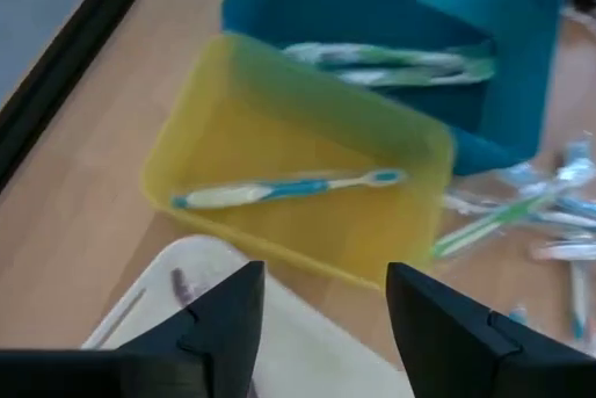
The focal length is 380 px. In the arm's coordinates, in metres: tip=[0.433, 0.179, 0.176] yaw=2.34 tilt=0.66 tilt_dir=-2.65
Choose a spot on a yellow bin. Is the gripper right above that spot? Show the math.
Yellow bin: pixel (269, 121)
Where the gripper would land: (255, 303)
Gap right in the image ≈ 0.008 m
Gap up in the image ≈ 0.145 m
Image right, in the arm's axes = (cos(yaw), sin(yaw)) = (cos(2.34), sin(2.34)) = (-0.696, 0.718)
Image up, in the arm's axes = (-sin(yaw), cos(yaw)) = (-0.718, -0.696)
Move = gap right × image right + gap up × image up = 0.008 × (-0.696, 0.718) + 0.145 × (-0.718, -0.696) = (-0.110, -0.095) m
New position = tip + move = (0.433, 0.179) + (-0.110, -0.095) = (0.323, 0.084) m
Length of the move = √((-0.110)² + (-0.095)²) = 0.145 m
Lined up (within 0.02 m)? 0.145 ≥ 0.02, so no
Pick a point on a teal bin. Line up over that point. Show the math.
Teal bin: pixel (491, 111)
Where the gripper would land: (255, 303)
Gap right in the image ≈ 0.216 m
Gap up in the image ≈ 0.174 m
Image right, in the arm's axes = (cos(yaw), sin(yaw)) = (cos(2.34), sin(2.34)) = (-0.696, 0.718)
Image up, in the arm's axes = (-sin(yaw), cos(yaw)) = (-0.718, -0.696)
Move = gap right × image right + gap up × image up = 0.216 × (-0.696, 0.718) + 0.174 × (-0.718, -0.696) = (-0.275, 0.034) m
New position = tip + move = (0.433, 0.179) + (-0.275, 0.034) = (0.158, 0.213) m
Length of the move = √((-0.275)² + 0.034²) = 0.277 m
Lined up before the move (within 0.02 m)? 0.277 ≥ 0.02, so no
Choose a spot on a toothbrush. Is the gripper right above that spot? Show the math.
Toothbrush: pixel (246, 193)
Where the gripper would land: (255, 303)
Gap right in the image ≈ -0.010 m
Gap up in the image ≈ 0.077 m
Image right, in the arm's axes = (cos(yaw), sin(yaw)) = (cos(2.34), sin(2.34)) = (-0.696, 0.718)
Image up, in the arm's axes = (-sin(yaw), cos(yaw)) = (-0.718, -0.696)
Move = gap right × image right + gap up × image up = -0.010 × (-0.696, 0.718) + 0.077 × (-0.718, -0.696) = (-0.048, -0.061) m
New position = tip + move = (0.433, 0.179) + (-0.048, -0.061) = (0.385, 0.118) m
Length of the move = √((-0.048)² + (-0.061)²) = 0.078 m
Lined up (within 0.02 m)? 0.078 ≥ 0.02, so no
